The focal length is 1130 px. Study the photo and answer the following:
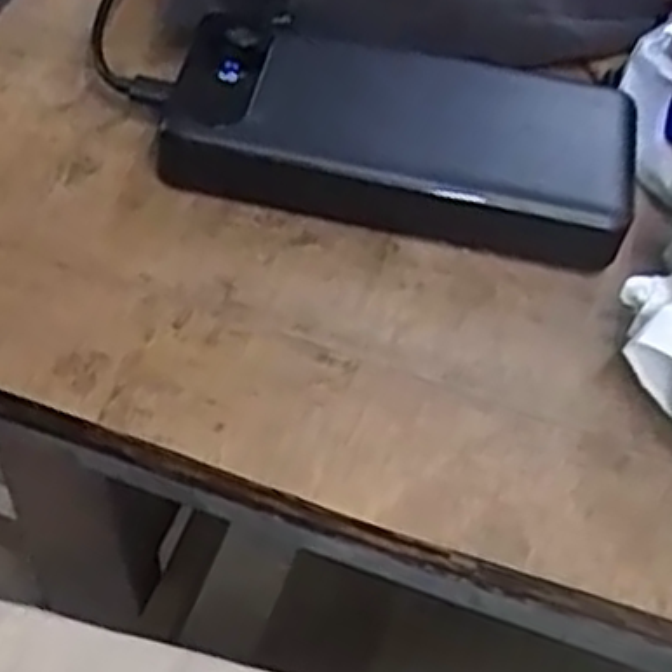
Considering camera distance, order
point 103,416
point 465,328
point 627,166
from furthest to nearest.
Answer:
1. point 627,166
2. point 465,328
3. point 103,416

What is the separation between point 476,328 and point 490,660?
0.113m

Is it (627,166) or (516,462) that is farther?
(627,166)

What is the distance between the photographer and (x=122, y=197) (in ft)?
1.246

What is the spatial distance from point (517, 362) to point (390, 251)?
58 millimetres

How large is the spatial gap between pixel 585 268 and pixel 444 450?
91mm

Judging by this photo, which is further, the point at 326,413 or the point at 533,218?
the point at 533,218

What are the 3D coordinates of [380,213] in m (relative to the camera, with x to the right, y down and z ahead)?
(0.014, -0.040, 0.381)

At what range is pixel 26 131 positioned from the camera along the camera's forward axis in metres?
0.398

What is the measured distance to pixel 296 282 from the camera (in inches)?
14.33

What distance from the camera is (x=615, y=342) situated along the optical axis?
36.8cm

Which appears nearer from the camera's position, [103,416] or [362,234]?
[103,416]

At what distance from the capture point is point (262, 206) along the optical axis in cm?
38.4

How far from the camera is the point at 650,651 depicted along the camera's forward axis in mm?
361

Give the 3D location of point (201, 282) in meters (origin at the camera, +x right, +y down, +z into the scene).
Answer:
(-0.043, -0.017, 0.360)

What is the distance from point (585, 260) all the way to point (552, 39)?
10.9cm

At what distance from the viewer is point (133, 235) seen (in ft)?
1.212

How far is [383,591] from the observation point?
0.375 metres

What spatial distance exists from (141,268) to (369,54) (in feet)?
0.384

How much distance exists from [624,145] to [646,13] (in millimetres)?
80

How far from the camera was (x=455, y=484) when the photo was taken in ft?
1.057

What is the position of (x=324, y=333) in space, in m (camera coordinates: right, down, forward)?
(-0.004, -0.001, 0.352)

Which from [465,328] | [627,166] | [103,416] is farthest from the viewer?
[627,166]
